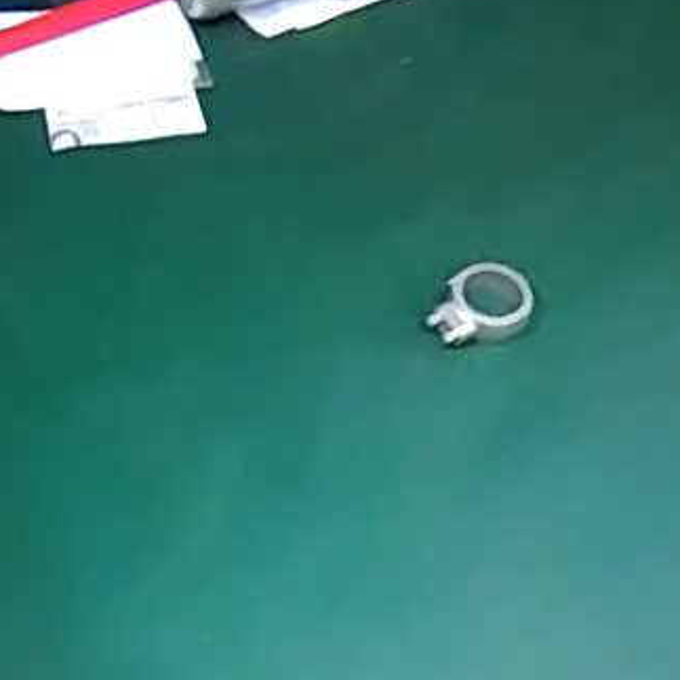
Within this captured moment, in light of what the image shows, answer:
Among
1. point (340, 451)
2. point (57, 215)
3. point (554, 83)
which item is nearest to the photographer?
point (340, 451)

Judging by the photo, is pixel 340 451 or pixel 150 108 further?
pixel 150 108

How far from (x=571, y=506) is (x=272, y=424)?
0.296ft

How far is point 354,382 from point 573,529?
0.255 feet

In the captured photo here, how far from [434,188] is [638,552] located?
0.144m

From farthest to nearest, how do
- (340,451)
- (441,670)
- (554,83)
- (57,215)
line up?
(554,83)
(57,215)
(340,451)
(441,670)

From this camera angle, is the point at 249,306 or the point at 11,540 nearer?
the point at 11,540

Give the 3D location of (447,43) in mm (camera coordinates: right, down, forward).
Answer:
(42, -115, 488)

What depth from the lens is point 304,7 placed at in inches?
19.49

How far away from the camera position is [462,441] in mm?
382

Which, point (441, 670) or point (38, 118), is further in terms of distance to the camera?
point (38, 118)

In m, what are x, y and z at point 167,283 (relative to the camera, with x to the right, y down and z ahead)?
(-0.055, -0.018, 0.405)

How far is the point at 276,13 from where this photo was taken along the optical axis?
1.612 ft

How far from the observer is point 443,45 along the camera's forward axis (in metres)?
0.486

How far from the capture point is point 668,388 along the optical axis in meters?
0.404

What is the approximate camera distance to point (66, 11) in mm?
471

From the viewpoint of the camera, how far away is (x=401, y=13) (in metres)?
0.500

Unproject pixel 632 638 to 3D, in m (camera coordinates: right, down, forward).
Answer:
(0.079, 0.080, 0.347)

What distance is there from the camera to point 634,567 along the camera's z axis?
1.183 ft

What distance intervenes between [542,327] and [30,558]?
0.173 m

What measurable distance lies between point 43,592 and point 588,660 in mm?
144

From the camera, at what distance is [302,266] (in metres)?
0.408

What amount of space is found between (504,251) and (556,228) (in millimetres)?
24
